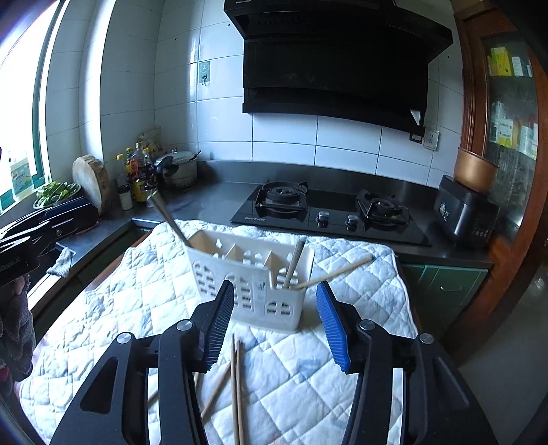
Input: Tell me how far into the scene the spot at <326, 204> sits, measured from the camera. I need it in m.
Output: ~0.890 meters
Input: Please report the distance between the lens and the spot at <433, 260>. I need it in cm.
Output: ~56.9 centimeters
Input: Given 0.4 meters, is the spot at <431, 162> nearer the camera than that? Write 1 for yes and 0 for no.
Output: 0
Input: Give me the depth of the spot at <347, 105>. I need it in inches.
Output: ~31.0 inches
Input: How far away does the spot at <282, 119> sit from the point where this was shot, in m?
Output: ~0.935 meters
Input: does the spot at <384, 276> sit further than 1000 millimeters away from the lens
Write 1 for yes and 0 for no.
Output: 0
